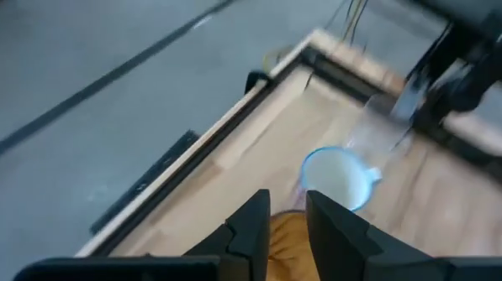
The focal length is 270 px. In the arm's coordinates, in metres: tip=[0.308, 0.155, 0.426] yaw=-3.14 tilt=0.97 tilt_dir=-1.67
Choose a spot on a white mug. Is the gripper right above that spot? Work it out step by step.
White mug: at (337, 174)
Where the gripper would land: below the picture
Error right in the picture ≈ 0.101 m
Error up in the picture ≈ 0.116 m
Picture right, in the arm's axes = (cos(yaw), sin(yaw)) = (cos(-3.14), sin(-3.14)) = (-1.000, -0.002)
Picture up, in the arm's axes = (-sin(yaw), cos(yaw)) = (0.002, -1.000)
Move = error right × picture right + error up × picture up = 0.101 × (-1.000, -0.002) + 0.116 × (0.002, -1.000) = (-0.101, -0.116) m
Target = tip + move = (0.308, 0.155) + (-0.101, -0.116) = (0.207, 0.039) m
Length of the move = √((-0.101)² + (-0.116)²) = 0.154 m
Lined up (within 0.02 m)? 0.154 ≥ 0.02, so no
